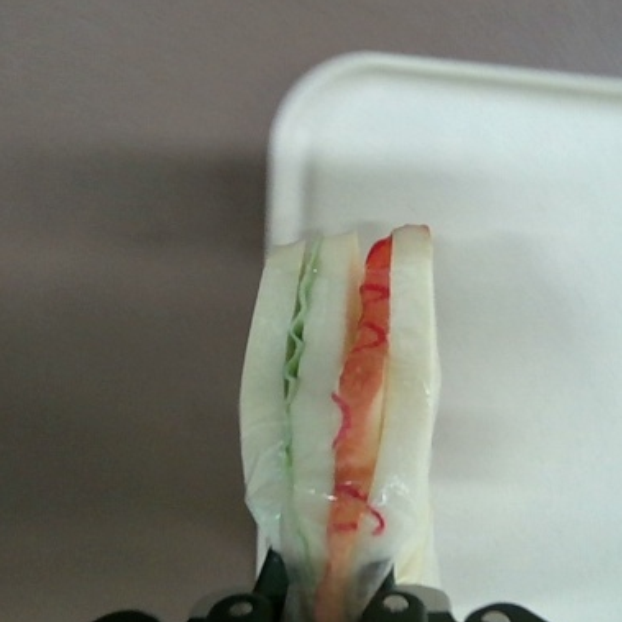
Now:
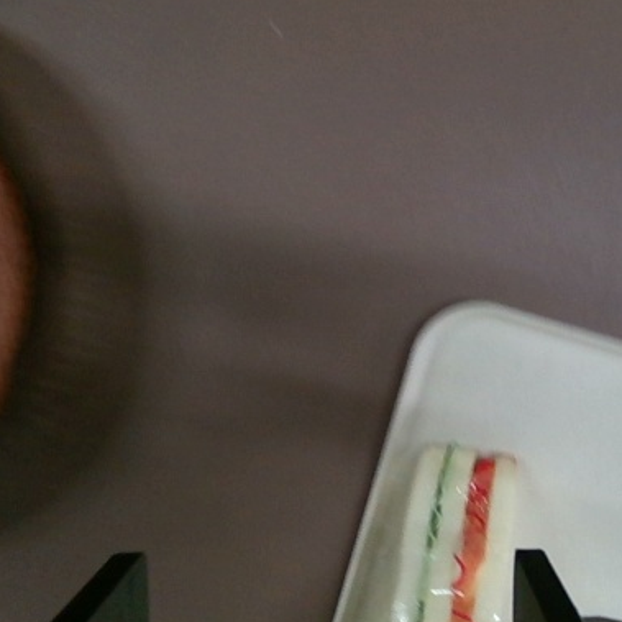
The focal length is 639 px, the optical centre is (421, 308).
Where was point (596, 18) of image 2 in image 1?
out of view
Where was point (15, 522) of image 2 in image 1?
out of view
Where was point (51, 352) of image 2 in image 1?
out of view
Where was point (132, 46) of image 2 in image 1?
out of view
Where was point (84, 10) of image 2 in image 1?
out of view
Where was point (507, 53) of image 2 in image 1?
out of view
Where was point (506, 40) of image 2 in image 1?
out of view
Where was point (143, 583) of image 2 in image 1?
on the gripper
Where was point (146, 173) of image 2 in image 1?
out of view
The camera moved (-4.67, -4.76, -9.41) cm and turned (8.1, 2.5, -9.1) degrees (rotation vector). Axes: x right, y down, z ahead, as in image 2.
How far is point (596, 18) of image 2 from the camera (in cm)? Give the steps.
In image 1: out of view, so can't triangulate
Depth ≈ 30.3 cm
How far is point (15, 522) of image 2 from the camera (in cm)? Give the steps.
In image 1: out of view, so can't triangulate
Depth ≈ 34.8 cm
